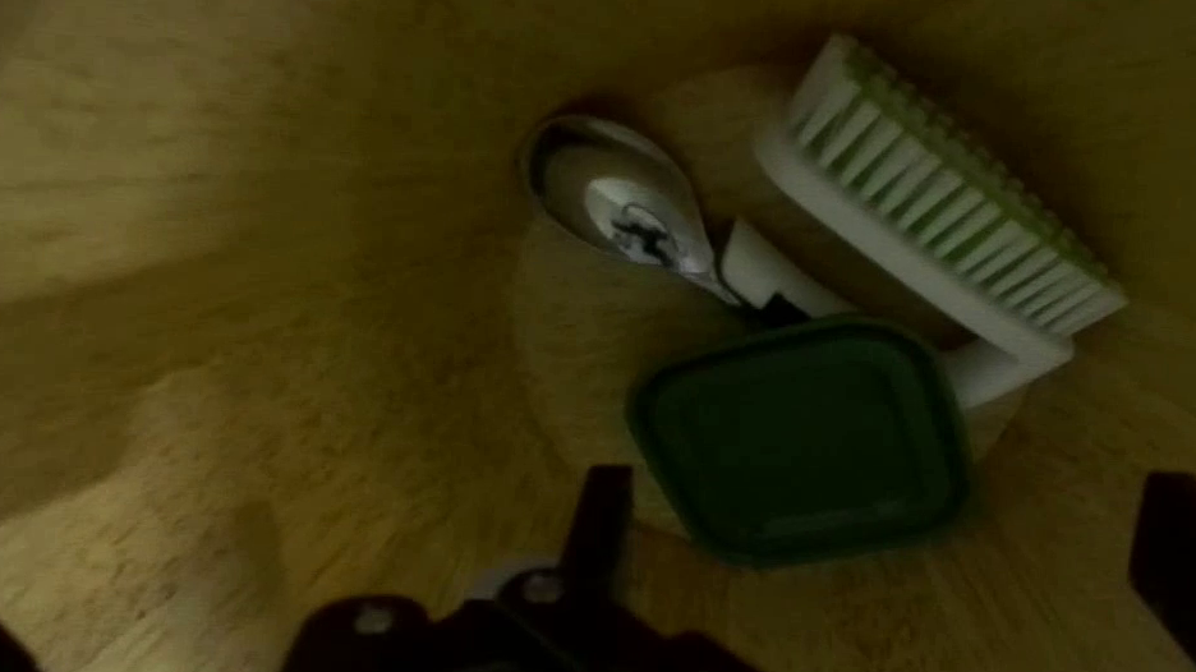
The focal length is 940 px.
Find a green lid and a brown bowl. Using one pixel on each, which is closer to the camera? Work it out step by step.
Green lid: pixel (805, 446), depth ≈ 27.4 cm
Brown bowl: pixel (240, 320), depth ≈ 17.6 cm
Comparison: 17.6 < 27.4
Answer: brown bowl
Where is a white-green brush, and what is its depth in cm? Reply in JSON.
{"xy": [935, 208], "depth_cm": 22.5}
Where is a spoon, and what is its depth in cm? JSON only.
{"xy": [629, 196], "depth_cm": 23.6}
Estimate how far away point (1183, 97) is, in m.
0.199
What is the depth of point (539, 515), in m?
0.280
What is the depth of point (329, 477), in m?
0.214
